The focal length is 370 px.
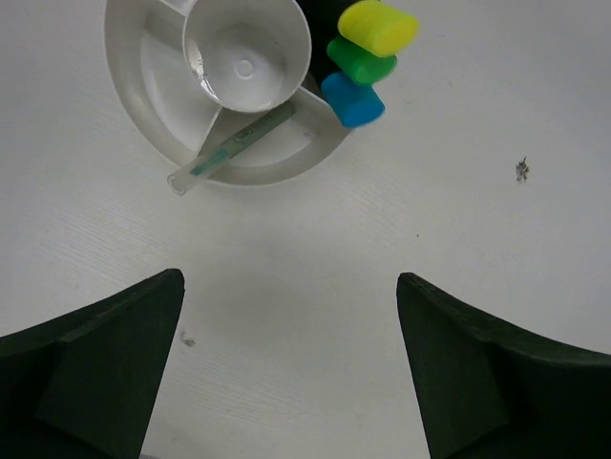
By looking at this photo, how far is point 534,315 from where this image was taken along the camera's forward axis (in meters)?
0.40

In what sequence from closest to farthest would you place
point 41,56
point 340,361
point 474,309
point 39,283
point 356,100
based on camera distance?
point 474,309 < point 356,100 < point 41,56 < point 39,283 < point 340,361

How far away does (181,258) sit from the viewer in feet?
1.06

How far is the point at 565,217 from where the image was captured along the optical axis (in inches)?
14.70

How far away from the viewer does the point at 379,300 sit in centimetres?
36.7

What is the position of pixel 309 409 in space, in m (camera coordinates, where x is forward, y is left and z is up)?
(0.394, -0.009, -0.184)

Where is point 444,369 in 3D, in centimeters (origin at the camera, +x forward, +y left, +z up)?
(9.9, -3.8, -3.6)

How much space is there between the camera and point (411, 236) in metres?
0.35

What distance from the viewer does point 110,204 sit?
0.30 m

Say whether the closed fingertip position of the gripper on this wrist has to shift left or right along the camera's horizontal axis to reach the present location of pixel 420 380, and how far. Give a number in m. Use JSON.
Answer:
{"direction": "right", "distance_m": 0.044}

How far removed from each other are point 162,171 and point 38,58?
11.2cm

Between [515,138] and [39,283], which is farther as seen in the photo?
[515,138]

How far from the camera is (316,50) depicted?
0.692 feet

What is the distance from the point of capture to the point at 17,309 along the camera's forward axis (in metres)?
0.31

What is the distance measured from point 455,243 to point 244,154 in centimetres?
21.7

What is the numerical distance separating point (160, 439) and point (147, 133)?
0.30 m

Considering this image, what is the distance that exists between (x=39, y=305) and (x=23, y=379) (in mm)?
305

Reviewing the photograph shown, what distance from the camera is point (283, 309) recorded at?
352 mm

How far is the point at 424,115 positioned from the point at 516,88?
8.8cm

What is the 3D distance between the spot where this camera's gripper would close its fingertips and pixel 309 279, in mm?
200

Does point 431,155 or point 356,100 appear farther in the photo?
point 431,155

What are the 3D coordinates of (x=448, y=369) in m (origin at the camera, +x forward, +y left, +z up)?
(0.096, -0.038, -0.035)

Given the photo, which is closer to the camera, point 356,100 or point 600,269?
point 356,100

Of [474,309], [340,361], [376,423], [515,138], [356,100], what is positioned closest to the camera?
[474,309]

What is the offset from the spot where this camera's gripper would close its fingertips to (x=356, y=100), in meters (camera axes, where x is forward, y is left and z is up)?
(0.048, -0.035, 0.088)

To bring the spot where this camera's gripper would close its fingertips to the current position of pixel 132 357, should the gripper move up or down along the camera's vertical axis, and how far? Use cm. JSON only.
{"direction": "down", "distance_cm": 1.8}

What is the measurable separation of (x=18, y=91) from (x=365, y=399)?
16.28 inches
